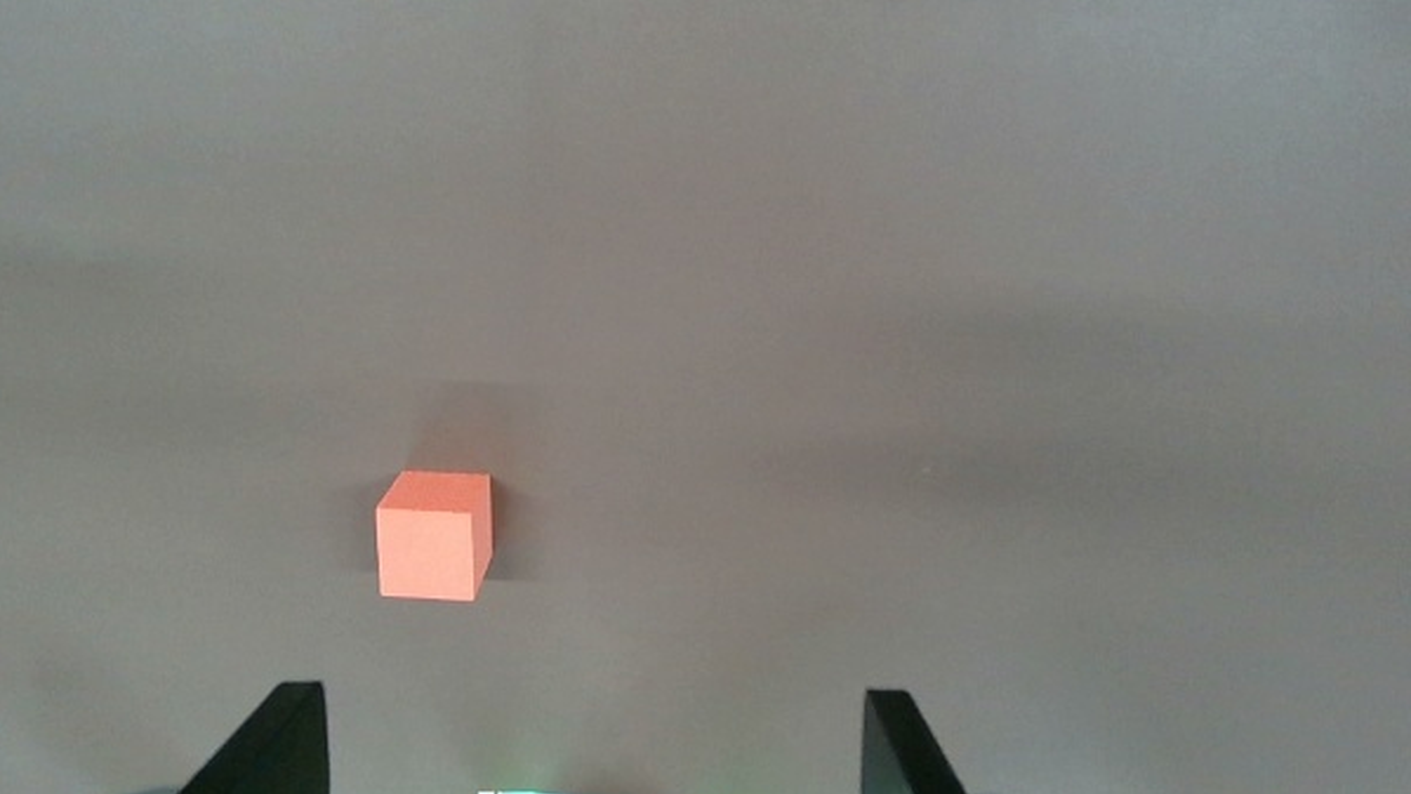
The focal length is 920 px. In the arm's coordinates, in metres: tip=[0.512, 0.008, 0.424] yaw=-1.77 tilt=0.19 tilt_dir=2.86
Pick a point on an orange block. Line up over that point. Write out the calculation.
Orange block: pixel (434, 533)
Spot straight below the gripper: (649, 264)
Offset right in the picture ≈ -0.135 m
Offset up in the picture ≈ -0.159 m
Picture right, in the arm's axes = (cos(yaw), sin(yaw)) = (cos(-1.77), sin(-1.77)) = (-0.198, -0.980)
Picture up, in the arm's axes = (-sin(yaw), cos(yaw)) = (0.980, -0.198)
Move = offset right × picture right + offset up × picture up = -0.135 × (-0.198, -0.980) + (-0.159) × (0.980, -0.198) = (-0.129, 0.164) m
New position = tip + move = (0.512, 0.008) + (-0.129, 0.164) = (0.383, 0.172) m
Distance to move = √((-0.129)² + 0.164²) = 0.209 m
Lined up before the move (within 0.02 m)? 0.209 ≥ 0.02, so no
